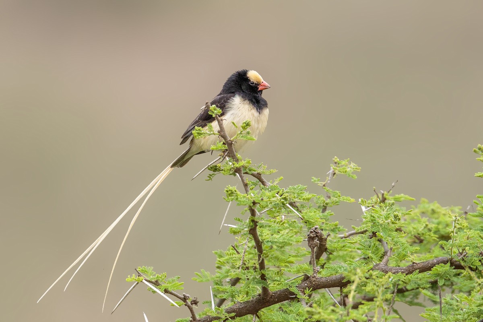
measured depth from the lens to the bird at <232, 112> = 70 cm
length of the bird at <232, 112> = 31 cm
